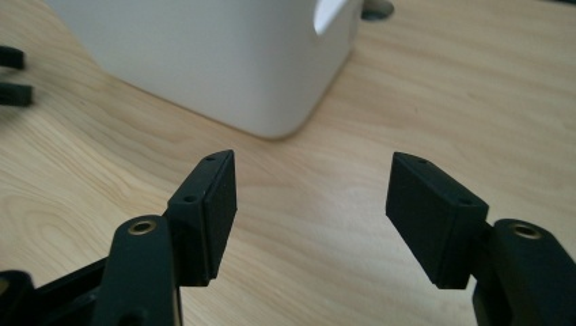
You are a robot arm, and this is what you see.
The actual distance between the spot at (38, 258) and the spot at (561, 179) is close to forty centimetres.
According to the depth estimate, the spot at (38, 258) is twenty-three centimetres from the camera.
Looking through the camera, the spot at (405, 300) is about nineteen centimetres away.
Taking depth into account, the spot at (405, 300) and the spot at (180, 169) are twenty centimetres apart.
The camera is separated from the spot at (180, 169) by twenty-six centimetres.
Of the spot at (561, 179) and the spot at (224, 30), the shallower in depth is the spot at (224, 30).
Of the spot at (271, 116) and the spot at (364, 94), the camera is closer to the spot at (271, 116).
